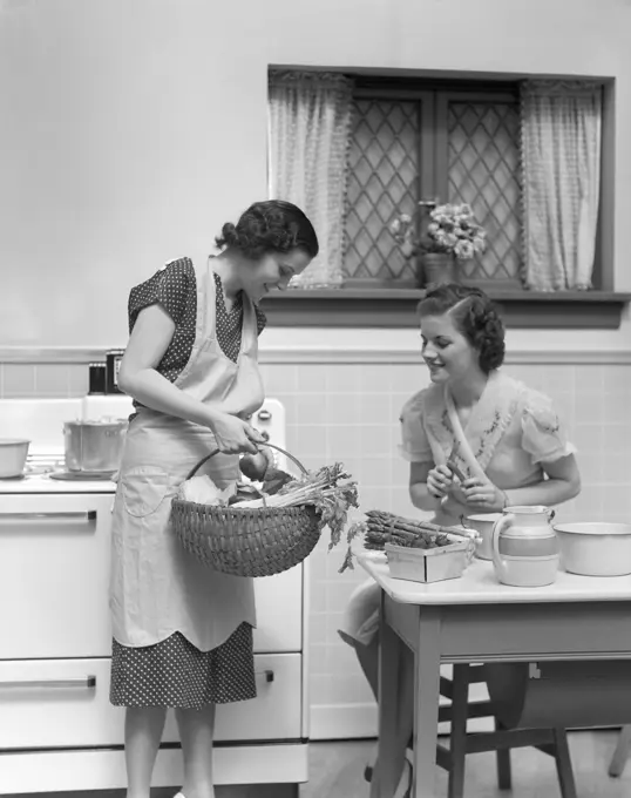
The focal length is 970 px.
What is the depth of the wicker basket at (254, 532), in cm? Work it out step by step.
Edge pixels: (171, 524), (321, 535)
True size ~ 30.2 cm
Size in the image = sqrt((321 - 171)**2 + (535 - 524)**2) = 150 px
Distance = focal length * true size / size in the image = 970 * 30.2 / 150 = 195.3 cm
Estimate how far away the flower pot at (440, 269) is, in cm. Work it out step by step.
Edge pixels: (430, 252), (430, 290)
True size ~ 14.0 cm
Size in the image = 290 - 252 = 38 px
Distance = focal length * true size / size in the image = 970 * 14.0 / 38 = 357.4 cm
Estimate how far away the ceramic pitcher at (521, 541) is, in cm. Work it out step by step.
Edge pixels: (525, 506), (525, 587)
True size ~ 15.9 cm
Size in the image = 587 - 506 = 81 px
Distance = focal length * true size / size in the image = 970 * 15.9 / 81 = 190.4 cm
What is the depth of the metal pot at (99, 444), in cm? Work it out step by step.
Edge pixels: (63, 427), (127, 427)
True size ~ 18.3 cm
Size in the image = 127 - 63 = 64 px
Distance = focal length * true size / size in the image = 970 * 18.3 / 64 = 277.4 cm
